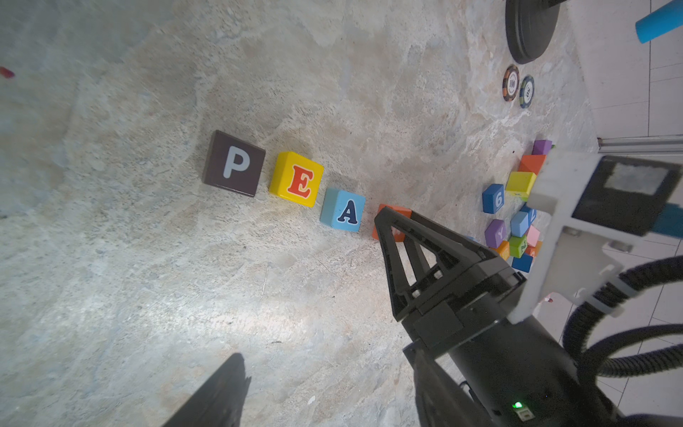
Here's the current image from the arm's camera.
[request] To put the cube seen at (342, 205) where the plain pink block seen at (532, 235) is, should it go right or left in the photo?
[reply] right
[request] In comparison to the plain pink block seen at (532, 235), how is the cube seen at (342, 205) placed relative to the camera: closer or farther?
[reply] closer
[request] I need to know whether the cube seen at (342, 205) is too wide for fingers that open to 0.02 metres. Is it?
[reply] yep
